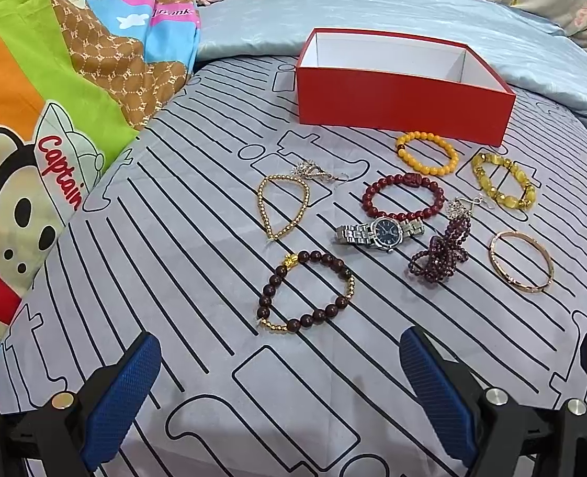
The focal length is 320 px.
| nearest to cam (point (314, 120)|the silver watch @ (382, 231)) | the silver watch @ (382, 231) |
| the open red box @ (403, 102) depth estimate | 286 mm |
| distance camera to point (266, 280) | 211 mm |
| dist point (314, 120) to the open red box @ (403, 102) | 96 mm |
